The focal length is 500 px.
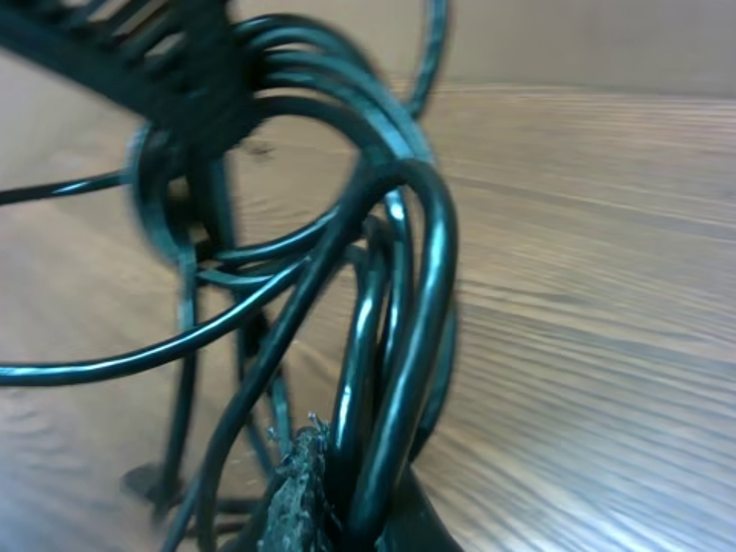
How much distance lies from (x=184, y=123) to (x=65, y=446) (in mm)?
371

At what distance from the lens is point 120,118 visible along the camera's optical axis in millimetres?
818

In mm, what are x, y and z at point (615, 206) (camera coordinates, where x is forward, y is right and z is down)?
(387, 192, -54)

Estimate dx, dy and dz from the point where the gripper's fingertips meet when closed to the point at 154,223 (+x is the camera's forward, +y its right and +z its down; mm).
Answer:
(28, -52, -48)

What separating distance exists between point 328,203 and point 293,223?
40 millimetres

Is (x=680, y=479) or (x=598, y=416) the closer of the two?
(x=680, y=479)

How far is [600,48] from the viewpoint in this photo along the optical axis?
0.470 metres

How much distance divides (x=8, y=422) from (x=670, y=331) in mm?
511

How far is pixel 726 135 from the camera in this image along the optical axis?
403 mm

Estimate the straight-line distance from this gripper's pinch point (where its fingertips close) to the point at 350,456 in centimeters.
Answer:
1.6

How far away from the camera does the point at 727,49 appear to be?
1.345 ft

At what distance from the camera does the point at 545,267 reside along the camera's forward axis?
0.366 m

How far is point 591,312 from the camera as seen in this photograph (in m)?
0.331

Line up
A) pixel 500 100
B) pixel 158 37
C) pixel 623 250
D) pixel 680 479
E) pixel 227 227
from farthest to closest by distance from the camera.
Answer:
pixel 500 100
pixel 623 250
pixel 680 479
pixel 227 227
pixel 158 37

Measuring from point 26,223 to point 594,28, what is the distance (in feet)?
2.351

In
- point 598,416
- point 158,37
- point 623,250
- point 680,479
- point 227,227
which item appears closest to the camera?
point 158,37

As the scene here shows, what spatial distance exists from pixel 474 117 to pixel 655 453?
1.212ft

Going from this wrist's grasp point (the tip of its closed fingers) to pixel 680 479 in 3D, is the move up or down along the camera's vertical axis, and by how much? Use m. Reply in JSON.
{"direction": "down", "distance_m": 0.069}

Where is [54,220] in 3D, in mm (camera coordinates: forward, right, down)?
(642, -411, -73)

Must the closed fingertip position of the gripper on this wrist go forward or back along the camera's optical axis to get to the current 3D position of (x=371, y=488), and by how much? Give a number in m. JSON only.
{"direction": "back", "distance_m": 0.026}

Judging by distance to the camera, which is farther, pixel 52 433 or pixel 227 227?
pixel 52 433

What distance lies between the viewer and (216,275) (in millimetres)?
130

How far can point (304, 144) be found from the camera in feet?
1.922

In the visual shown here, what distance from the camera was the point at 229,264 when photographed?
13.3cm

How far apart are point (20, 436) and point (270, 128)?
0.431 meters

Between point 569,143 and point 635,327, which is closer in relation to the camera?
point 635,327

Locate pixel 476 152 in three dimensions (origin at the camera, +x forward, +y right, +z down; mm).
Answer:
(483, 104, -120)
